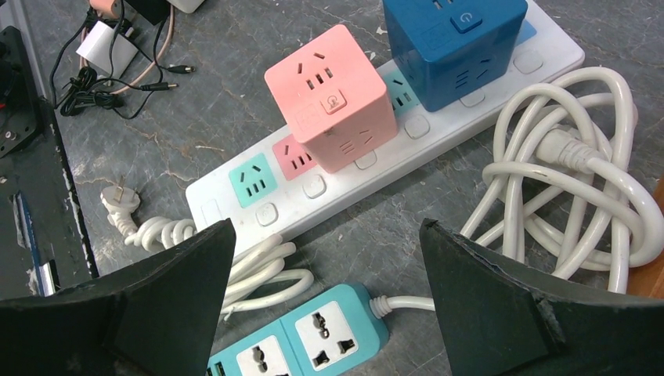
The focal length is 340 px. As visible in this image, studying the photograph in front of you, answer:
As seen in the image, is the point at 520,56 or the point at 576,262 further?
the point at 520,56

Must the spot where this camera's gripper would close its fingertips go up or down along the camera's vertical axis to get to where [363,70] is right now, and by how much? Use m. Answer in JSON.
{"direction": "up", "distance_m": 0.083}

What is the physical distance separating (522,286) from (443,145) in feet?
0.556

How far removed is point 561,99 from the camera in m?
0.189

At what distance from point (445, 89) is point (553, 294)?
165 millimetres

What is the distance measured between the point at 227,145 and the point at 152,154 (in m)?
0.088

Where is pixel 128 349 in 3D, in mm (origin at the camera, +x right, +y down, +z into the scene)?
(-43, 34, 71)

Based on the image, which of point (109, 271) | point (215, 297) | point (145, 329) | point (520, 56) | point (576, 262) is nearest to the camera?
point (145, 329)

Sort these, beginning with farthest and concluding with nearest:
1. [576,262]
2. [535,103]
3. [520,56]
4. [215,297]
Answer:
[520,56], [535,103], [576,262], [215,297]

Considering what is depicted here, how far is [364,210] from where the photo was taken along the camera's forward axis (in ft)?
0.862

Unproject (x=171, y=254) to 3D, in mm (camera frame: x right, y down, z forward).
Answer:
(-47, 20, 101)

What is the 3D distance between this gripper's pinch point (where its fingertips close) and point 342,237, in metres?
0.115

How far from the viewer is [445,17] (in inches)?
7.19

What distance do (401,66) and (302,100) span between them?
8.4 cm

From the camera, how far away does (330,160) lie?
22.3 centimetres

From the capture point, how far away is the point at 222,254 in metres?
0.132

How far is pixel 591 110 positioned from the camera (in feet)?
0.763

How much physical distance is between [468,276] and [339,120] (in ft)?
0.374

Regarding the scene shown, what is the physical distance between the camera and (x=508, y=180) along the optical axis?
208 millimetres

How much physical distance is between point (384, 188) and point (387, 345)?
0.113 meters

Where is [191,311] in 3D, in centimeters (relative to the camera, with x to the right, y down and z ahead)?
(-4.2, 3.7, 10.2)

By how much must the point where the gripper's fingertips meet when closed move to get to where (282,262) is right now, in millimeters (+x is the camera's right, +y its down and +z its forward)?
(-31, 33, 83)

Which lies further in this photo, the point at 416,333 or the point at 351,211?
the point at 351,211

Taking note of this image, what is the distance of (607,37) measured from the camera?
0.240 m

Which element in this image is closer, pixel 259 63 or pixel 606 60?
pixel 606 60

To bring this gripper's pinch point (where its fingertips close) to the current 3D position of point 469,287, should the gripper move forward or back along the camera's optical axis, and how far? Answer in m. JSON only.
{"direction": "back", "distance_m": 0.051}

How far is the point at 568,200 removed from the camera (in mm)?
222
